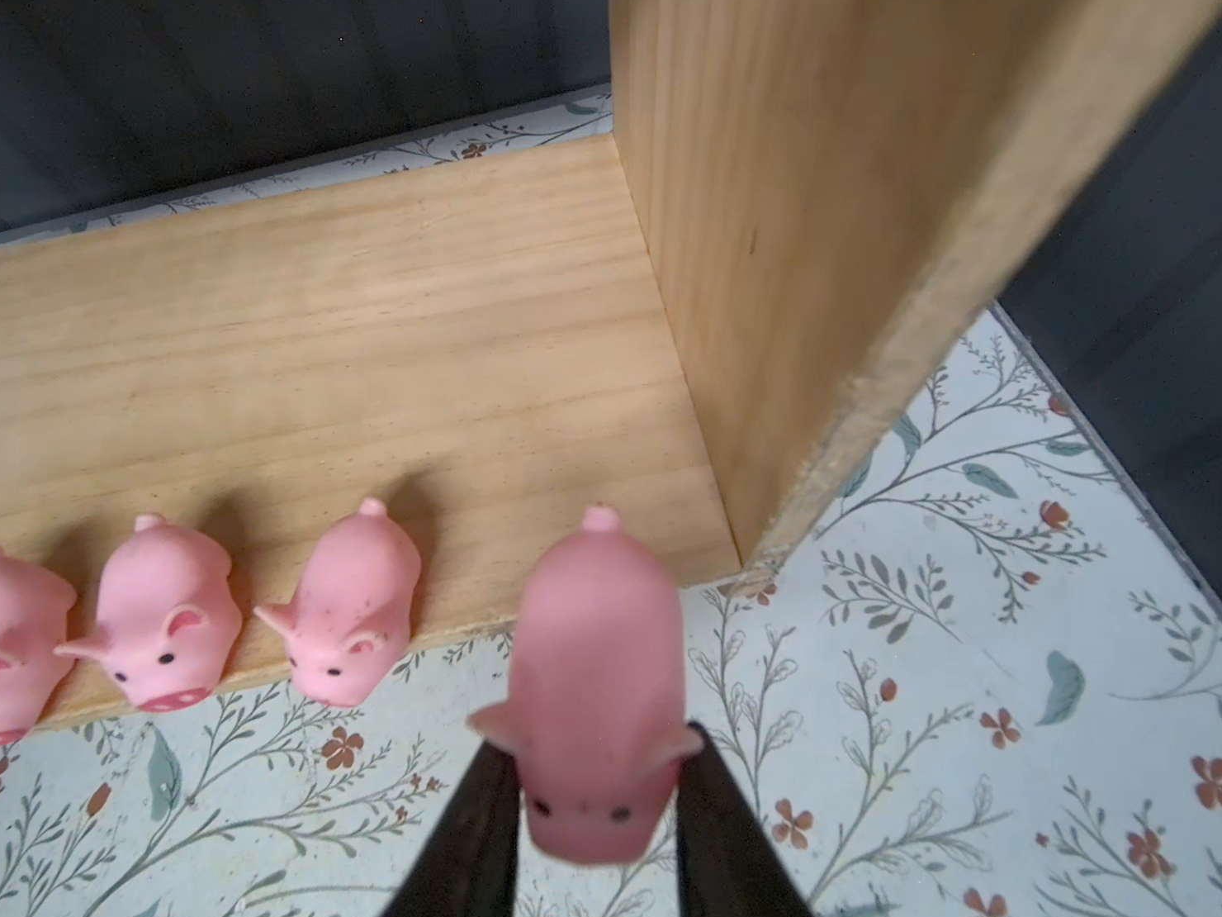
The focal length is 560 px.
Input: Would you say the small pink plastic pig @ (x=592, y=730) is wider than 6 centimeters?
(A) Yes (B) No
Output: (B) No
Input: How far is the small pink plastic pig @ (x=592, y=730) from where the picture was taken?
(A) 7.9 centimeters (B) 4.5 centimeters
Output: (A) 7.9 centimeters
